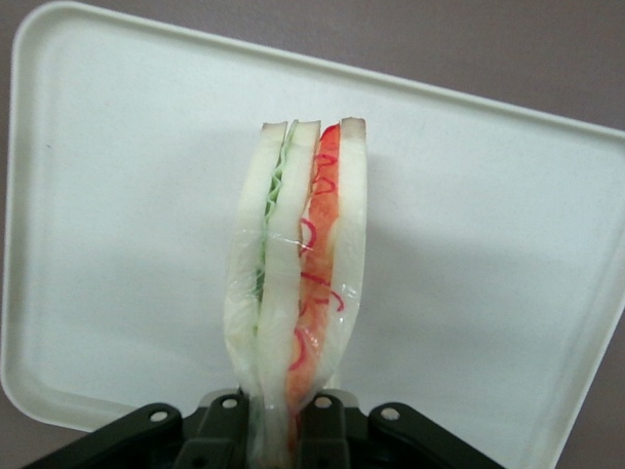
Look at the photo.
what's the real distance the surface at <455, 396> to the tray at <120, 197>
Give it in meters.
About 0.255 m apart.
what's the real distance the sandwich at <299, 290> to the surface at <96, 461>
Give it in meters.
About 0.067 m apart.
what's the real distance the surface at <134, 439> to the surface at <233, 317>
Give it in meters.
About 0.042 m apart.
what's the real distance the surface at <130, 138> to the surface at <392, 47>
Give it in meters.
About 0.163 m apart.
Next: the tray at <120, 197> or the sandwich at <299, 290>, which is closer to the camera?
The sandwich is in front.
